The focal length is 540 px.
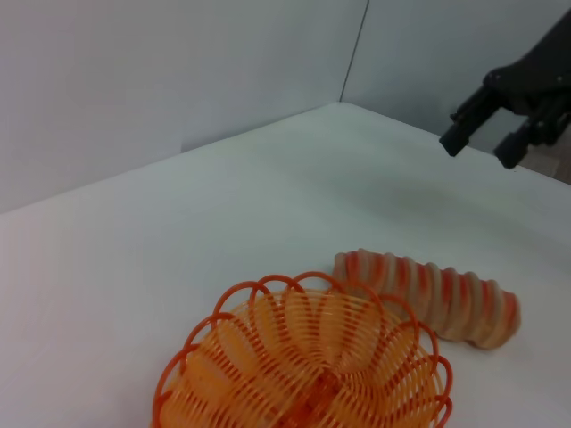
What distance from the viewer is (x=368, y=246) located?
0.496 meters

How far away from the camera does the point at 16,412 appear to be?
0.917ft

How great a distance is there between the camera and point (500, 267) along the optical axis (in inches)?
20.09

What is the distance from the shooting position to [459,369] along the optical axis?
0.375 m

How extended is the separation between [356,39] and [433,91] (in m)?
0.143

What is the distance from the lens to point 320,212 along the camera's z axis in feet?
1.754

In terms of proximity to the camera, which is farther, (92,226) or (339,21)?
(339,21)

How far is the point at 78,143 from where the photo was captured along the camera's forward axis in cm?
46.3

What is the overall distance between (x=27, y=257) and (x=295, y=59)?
0.448 meters

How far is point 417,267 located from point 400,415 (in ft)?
0.437

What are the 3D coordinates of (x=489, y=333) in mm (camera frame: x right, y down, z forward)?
(147, 82, 383)

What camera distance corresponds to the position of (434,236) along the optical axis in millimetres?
538

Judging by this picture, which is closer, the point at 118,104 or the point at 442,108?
the point at 118,104

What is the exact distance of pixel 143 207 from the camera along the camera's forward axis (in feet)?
1.566

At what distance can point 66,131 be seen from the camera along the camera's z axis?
0.446 meters

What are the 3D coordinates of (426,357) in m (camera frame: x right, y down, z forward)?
(0.085, 0.082, 0.318)

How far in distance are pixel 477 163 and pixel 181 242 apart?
48.0 centimetres

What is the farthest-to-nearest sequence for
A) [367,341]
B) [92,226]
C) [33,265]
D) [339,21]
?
[339,21]
[92,226]
[33,265]
[367,341]

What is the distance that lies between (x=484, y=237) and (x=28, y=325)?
1.404ft

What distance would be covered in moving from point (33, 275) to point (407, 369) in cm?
25.2

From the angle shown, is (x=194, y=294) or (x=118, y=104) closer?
(x=194, y=294)

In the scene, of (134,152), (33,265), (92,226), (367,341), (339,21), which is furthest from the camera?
(339,21)

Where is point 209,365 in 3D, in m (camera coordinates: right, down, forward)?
(-0.037, 0.079, 0.289)
